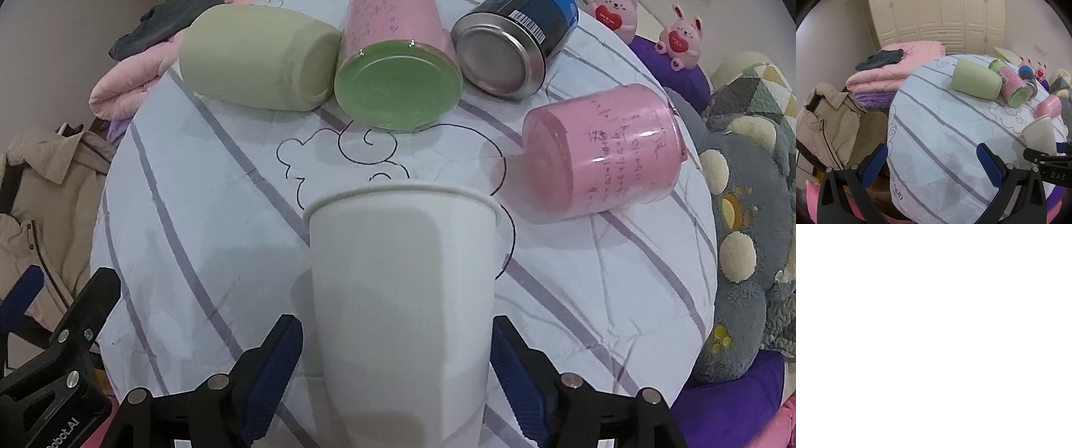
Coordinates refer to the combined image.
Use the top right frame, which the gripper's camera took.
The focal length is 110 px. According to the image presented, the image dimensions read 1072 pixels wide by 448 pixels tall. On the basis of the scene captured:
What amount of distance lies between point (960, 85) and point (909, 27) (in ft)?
6.192

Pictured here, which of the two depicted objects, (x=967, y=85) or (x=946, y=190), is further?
(x=967, y=85)

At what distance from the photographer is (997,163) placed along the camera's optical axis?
0.223 ft

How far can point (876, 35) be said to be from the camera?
7.555 feet

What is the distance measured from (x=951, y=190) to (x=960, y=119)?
125 mm

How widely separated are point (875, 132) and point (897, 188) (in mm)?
492

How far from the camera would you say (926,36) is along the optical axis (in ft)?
4.958

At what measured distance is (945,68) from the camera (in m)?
0.322

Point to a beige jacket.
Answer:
(825, 120)

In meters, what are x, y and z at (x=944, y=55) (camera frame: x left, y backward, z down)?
(-0.143, -1.067, -0.650)

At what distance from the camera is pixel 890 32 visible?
1405 millimetres

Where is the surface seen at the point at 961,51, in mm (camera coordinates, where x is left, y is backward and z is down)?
(-552, -1669, -1141)

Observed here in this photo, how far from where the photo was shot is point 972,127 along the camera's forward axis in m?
0.180

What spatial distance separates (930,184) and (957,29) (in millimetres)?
2010

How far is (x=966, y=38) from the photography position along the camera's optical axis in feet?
4.782

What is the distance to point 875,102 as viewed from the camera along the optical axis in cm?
90.4

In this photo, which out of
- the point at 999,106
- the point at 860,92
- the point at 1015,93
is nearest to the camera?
the point at 1015,93

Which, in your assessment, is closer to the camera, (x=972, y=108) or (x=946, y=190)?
(x=946, y=190)
